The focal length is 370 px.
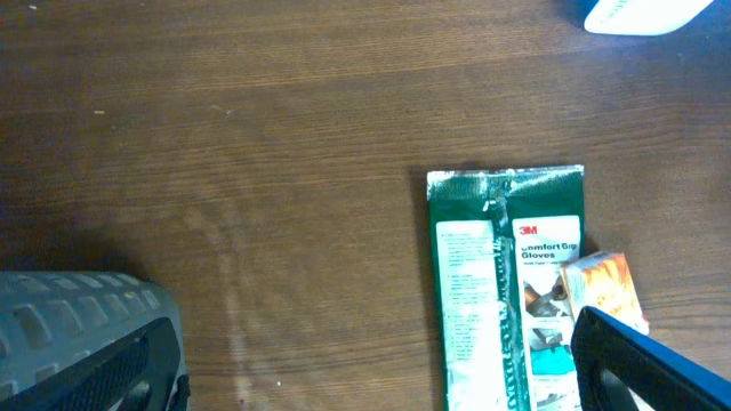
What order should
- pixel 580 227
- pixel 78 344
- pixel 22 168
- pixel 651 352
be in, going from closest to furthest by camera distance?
pixel 651 352
pixel 78 344
pixel 580 227
pixel 22 168

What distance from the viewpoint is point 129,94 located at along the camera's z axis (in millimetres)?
358

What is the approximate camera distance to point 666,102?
0.349 meters

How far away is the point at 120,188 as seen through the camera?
13.77 inches

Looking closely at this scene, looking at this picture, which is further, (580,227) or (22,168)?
(22,168)

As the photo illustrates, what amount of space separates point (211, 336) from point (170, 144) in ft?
0.605

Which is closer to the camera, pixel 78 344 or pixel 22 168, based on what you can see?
pixel 78 344

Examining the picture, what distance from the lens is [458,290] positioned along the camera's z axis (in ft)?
1.056

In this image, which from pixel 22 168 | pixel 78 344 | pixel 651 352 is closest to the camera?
pixel 651 352

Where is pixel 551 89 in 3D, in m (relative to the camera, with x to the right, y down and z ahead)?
(0.175, -0.111, 0.352)

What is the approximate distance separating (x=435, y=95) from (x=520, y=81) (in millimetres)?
82

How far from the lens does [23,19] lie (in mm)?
366

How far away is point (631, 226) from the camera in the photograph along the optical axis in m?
0.339

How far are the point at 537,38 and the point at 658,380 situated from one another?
36.9 cm

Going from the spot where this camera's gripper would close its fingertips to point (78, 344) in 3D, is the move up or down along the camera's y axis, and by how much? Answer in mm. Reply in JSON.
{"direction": "down", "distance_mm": 46}

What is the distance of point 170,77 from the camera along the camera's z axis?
1.176ft

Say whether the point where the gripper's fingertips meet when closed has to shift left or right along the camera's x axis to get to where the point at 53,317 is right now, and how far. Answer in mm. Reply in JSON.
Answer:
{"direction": "left", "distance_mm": 176}

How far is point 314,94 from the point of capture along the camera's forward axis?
355 mm

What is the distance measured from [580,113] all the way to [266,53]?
0.307 metres

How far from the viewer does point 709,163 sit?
34.3 cm

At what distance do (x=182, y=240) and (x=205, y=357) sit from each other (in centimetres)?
10.9

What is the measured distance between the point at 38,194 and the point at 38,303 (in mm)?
203

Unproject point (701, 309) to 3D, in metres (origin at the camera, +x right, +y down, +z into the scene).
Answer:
(0.302, 0.094, 0.332)

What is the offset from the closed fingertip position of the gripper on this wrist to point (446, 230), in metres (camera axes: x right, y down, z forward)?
(0.071, -0.013, 0.233)

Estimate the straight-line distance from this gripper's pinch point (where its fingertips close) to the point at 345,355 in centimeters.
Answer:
25.9

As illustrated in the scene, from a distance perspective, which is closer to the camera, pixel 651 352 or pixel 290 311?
pixel 651 352

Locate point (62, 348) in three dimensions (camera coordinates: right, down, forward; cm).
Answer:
(-16.5, 7.7, 19.8)
